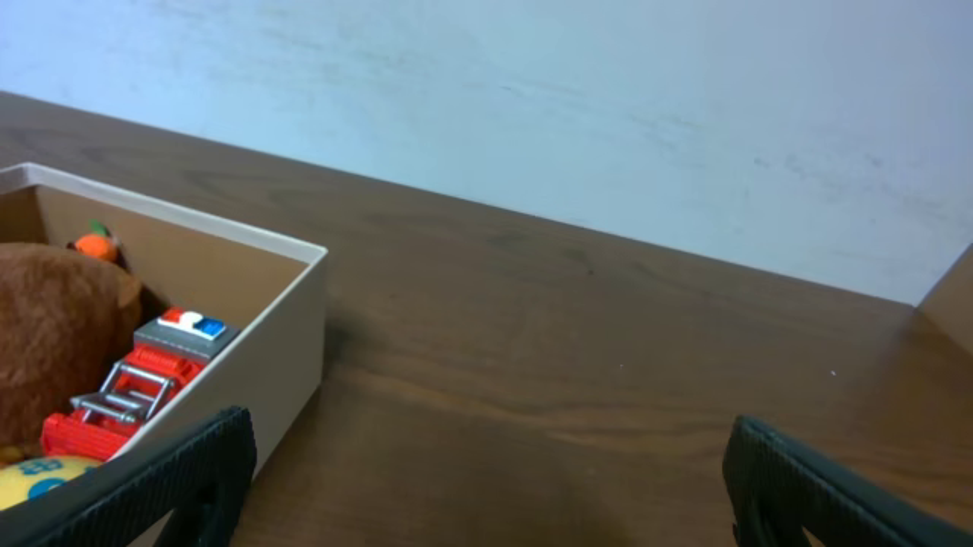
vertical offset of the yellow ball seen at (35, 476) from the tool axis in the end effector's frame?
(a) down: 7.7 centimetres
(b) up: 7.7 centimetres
(a)

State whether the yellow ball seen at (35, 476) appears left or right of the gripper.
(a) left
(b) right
(a)

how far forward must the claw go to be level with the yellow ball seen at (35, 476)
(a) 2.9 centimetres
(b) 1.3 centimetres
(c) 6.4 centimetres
(c)

